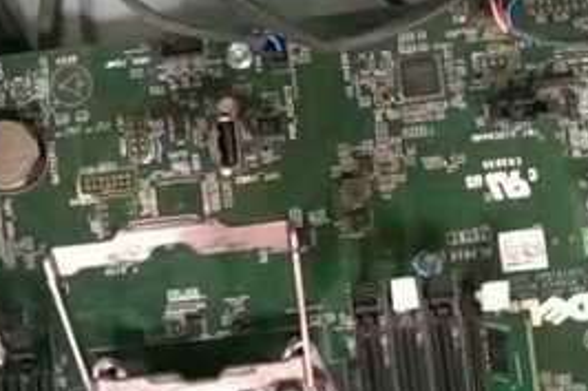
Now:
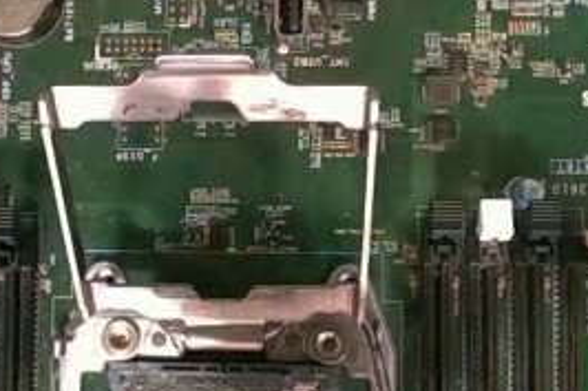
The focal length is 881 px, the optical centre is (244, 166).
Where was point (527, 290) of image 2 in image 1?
[438, 340]
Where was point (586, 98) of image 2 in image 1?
[469, 181]
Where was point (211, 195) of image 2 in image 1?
[183, 294]
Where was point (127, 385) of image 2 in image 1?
out of view
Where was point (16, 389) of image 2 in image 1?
out of view
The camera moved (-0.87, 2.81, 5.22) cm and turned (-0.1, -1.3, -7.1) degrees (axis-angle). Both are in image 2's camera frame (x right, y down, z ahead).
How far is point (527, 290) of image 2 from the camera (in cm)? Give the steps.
Same point in image 1: (438, 340)
Lens distortion: small
Without the rotation = (438, 340) rotated by (0.1, 1.3, 7.1) degrees = (436, 363)
Disparity in x = 436 - 527 = -91 px
Pixels from centre = 436 - 244 = 192 px
Depth = (focal length * move right - pixels from centre * move ahead) / disparity = (881 * (-0.87) - 192 * 5.22) / (-91) = (-766.47 - 1002.24) / (-91) = -1768.71 / (-91) = 19.4 cm
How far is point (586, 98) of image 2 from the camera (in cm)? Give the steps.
Same point in image 1: (469, 181)
Lens distortion: small
Without the rotation = (469, 181) rotated by (0.1, 1.3, 7.1) degrees = (487, 209)
Disparity in y = 209 - 98 = 111 px
Pixels from centre = 209 - 166 = 43 px
Depth = (focal length * move down - pixels from centre * move ahead) / disparity = (881 * 2.81 - 43 * 5.22) / 111 = (2475.61 - 224.46) / 111 = 2251.15 / 111 = 20.3 cm
